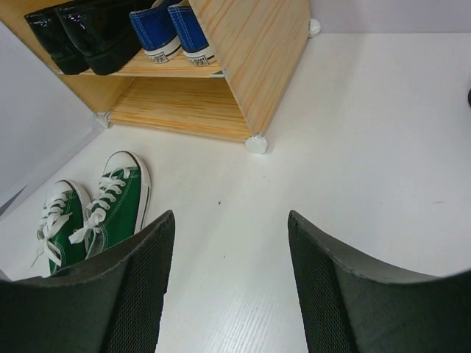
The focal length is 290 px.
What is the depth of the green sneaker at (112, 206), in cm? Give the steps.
Physical size ~ 8.6 cm
Edges: (94, 197), (143, 222)
Size in the image = sqrt((143 - 94)**2 + (222 - 197)**2) = 55 px
Distance = focal length * physical size / size in the image = 290 * 8.6 / 55 = 45.3 cm
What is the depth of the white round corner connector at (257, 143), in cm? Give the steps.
Physical size ~ 3.6 cm
Edges: (246, 140), (267, 147)
Size in the image = sqrt((267 - 246)**2 + (147 - 140)**2) = 22 px
Distance = focal length * physical size / size in the image = 290 * 3.6 / 22 = 47.5 cm
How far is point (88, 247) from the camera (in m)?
0.428
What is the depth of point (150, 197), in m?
0.512
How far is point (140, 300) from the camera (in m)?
0.093
